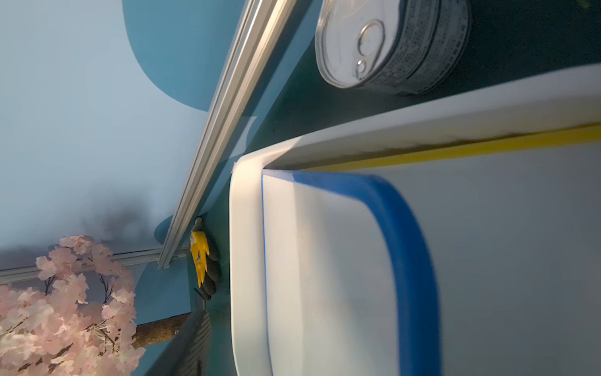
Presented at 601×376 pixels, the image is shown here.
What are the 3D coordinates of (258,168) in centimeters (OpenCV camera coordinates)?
(-5.0, -2.1, 30.9)

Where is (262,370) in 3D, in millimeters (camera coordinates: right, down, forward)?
(-45, 194, 312)

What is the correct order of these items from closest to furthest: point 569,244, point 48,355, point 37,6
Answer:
point 569,244, point 37,6, point 48,355

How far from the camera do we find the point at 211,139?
36.0 cm

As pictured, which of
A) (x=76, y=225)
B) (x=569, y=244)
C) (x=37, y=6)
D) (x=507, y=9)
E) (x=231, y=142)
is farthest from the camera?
(x=76, y=225)

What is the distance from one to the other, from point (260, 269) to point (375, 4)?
0.936 ft

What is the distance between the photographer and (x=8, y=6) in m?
0.198

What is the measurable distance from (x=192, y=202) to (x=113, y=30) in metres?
0.340

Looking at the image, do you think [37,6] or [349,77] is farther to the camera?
[37,6]

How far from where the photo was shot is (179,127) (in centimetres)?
39.2

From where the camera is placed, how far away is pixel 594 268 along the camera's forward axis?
0.395 ft

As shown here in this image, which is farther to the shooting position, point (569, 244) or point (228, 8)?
point (228, 8)

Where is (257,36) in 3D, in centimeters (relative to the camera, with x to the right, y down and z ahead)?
(-4.0, -13.0, 23.7)

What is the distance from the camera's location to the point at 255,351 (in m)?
0.323

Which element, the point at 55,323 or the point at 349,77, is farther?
the point at 55,323

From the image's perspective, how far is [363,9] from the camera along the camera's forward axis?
15.3cm

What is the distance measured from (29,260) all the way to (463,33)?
3.347 ft

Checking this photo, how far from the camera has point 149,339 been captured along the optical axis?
0.672 m

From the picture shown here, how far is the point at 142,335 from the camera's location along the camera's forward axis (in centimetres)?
66.3

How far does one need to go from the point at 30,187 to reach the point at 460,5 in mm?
618

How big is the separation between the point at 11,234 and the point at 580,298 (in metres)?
0.860

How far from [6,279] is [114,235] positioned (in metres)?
0.341

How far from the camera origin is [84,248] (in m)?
0.643
